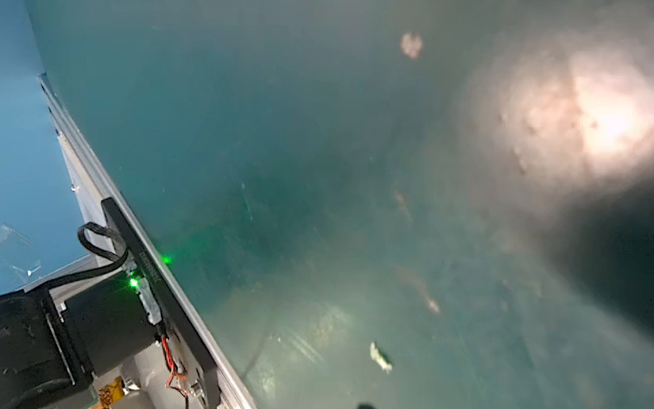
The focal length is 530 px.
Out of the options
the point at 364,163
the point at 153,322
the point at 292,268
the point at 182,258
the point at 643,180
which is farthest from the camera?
the point at 153,322

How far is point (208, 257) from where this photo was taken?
11.68 inches

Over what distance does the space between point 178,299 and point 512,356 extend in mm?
327

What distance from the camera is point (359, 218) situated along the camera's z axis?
150mm

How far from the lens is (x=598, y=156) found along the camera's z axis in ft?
0.28

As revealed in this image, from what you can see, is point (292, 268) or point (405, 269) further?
point (292, 268)

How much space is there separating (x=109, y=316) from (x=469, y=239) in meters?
0.37

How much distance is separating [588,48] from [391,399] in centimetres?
12.9

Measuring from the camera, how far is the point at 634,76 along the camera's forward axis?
0.244ft

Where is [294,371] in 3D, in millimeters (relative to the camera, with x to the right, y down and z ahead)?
(-14, 67, 248)

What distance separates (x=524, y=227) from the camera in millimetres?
103

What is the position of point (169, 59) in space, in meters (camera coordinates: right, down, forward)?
(-0.068, -0.060, 0.225)

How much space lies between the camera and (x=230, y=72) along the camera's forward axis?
180mm

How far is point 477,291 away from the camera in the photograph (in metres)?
0.12

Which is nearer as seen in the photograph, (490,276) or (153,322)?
(490,276)

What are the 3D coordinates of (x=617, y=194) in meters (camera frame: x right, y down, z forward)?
(0.045, -0.002, 0.084)

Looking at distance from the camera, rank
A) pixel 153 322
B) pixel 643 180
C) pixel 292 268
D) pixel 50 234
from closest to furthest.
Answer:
pixel 643 180 < pixel 292 268 < pixel 153 322 < pixel 50 234

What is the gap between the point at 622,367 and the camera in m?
0.10

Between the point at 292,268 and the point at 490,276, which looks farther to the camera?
the point at 292,268

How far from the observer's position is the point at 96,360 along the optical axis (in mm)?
419

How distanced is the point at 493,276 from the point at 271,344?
0.538 feet

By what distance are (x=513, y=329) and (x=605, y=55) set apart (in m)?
0.06
